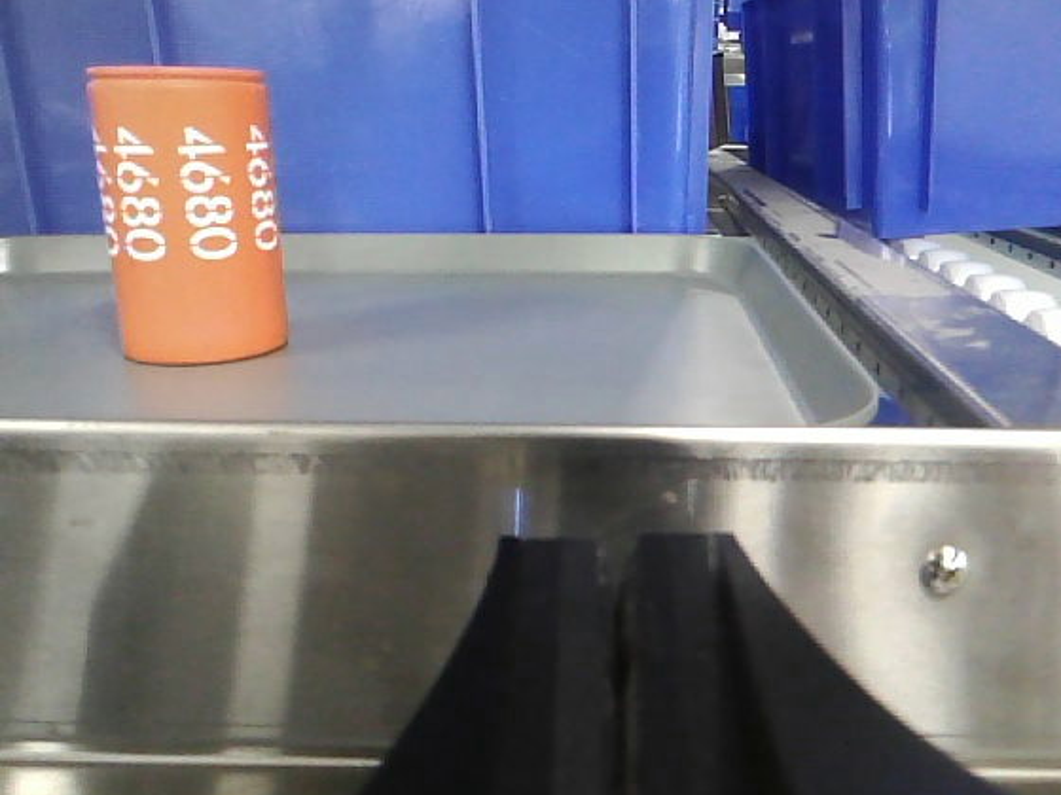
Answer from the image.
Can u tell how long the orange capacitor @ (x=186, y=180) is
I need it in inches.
Looks like 3in.
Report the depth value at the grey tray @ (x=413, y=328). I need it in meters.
Its depth is about 0.33m.
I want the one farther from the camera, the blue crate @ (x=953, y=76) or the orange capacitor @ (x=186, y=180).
It would be the blue crate.
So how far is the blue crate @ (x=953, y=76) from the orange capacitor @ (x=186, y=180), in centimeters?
43cm or so.
